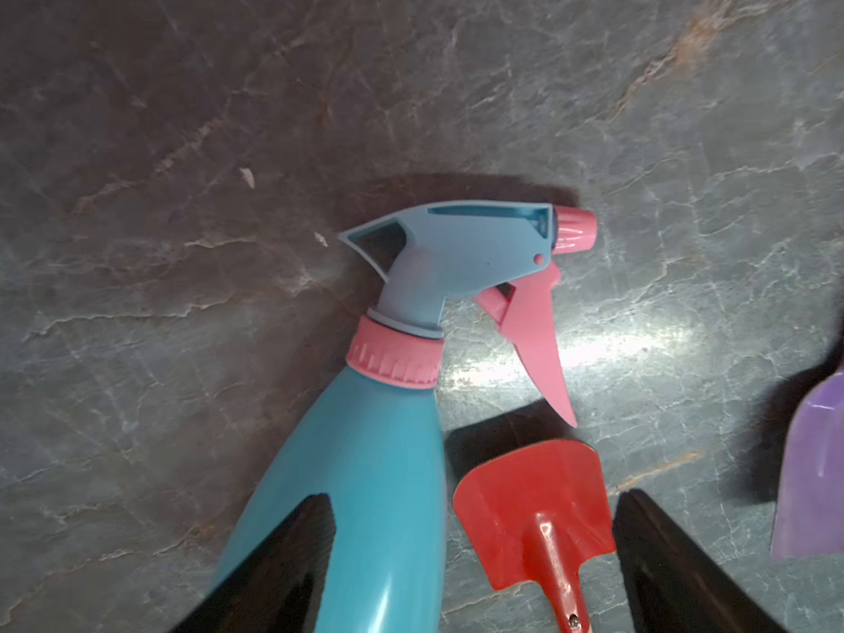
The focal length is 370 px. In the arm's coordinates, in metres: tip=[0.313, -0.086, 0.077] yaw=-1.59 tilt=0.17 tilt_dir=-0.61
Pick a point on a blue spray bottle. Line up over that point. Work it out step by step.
Blue spray bottle: pixel (377, 474)
Spot straight below the gripper: (459, 373)
Gap right in the image ≈ -0.028 m
Gap up in the image ≈ -0.003 m
Image right, in the arm's axes = (cos(yaw), sin(yaw)) = (cos(-1.59), sin(-1.59)) = (-0.019, -1.000)
Image up, in the arm's axes = (-sin(yaw), cos(yaw)) = (1.000, -0.019)
Move = gap right × image right + gap up × image up = -0.028 × (-0.019, -1.000) + (-0.003) × (1.000, -0.019) = (-0.002, 0.028) m
Target = tip + move = (0.313, -0.086) + (-0.002, 0.028) = (0.311, -0.058) m
Distance to move = √((-0.002)² + 0.028²) = 0.028 m
Already lined up (within 0.02 m)? 0.028 ≥ 0.02, so no
